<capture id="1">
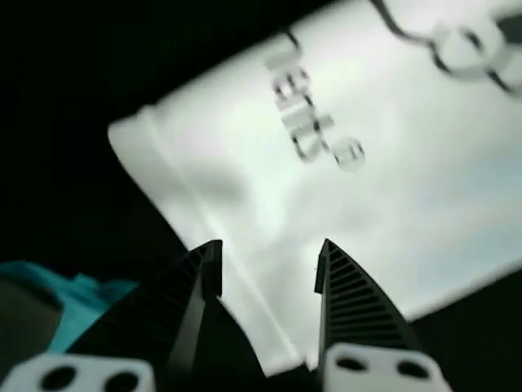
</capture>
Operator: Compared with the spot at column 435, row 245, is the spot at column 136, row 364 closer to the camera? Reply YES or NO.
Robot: YES
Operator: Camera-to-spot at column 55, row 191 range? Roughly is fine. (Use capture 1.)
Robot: roughly 21 centimeters
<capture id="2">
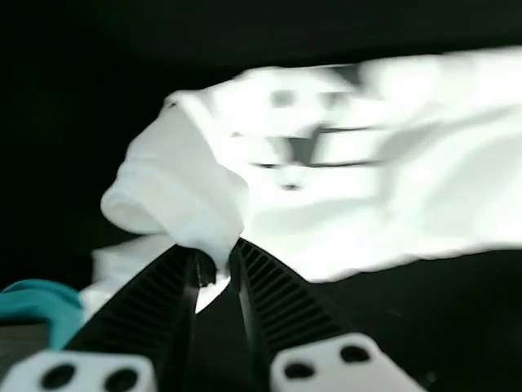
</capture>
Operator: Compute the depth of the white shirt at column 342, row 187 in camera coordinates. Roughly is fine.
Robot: roughly 19 centimeters
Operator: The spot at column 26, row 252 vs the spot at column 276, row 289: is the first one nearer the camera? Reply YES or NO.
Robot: NO
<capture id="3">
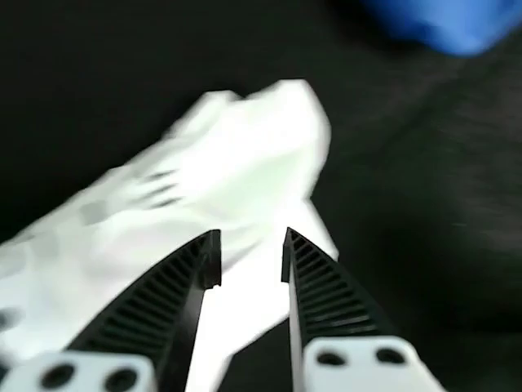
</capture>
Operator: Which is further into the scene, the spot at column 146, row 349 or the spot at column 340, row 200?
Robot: the spot at column 340, row 200
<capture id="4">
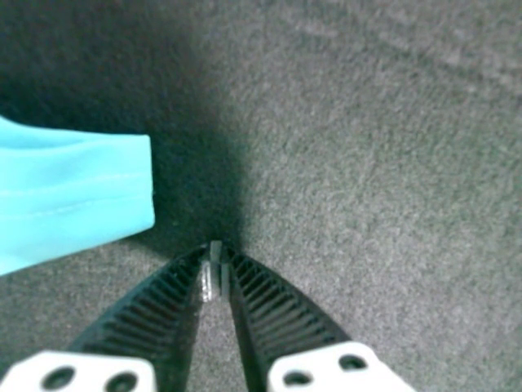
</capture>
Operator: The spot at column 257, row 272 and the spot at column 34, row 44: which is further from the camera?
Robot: the spot at column 34, row 44
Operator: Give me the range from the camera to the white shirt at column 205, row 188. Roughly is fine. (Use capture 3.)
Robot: roughly 19 centimeters
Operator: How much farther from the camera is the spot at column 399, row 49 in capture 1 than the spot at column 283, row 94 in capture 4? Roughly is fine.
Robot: 4 centimeters
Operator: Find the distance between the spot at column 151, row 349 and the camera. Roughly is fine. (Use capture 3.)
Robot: roughly 8 centimeters
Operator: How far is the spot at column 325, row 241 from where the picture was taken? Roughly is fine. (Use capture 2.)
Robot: roughly 20 centimeters
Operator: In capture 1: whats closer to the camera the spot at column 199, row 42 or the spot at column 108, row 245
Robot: the spot at column 199, row 42
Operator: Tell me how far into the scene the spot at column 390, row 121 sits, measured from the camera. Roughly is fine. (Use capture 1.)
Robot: roughly 19 centimeters
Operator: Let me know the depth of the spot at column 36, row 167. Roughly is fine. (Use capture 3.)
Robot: roughly 20 centimeters
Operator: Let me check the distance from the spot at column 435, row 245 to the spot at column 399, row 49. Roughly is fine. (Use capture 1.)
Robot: roughly 10 centimeters
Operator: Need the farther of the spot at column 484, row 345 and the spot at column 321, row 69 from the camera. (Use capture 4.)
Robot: the spot at column 484, row 345
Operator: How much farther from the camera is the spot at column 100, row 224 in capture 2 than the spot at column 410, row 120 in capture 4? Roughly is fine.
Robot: 8 centimeters
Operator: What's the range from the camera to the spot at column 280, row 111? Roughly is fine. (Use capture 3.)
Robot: roughly 19 centimeters
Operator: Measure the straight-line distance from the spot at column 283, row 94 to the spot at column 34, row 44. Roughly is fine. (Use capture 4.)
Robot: roughly 9 centimeters
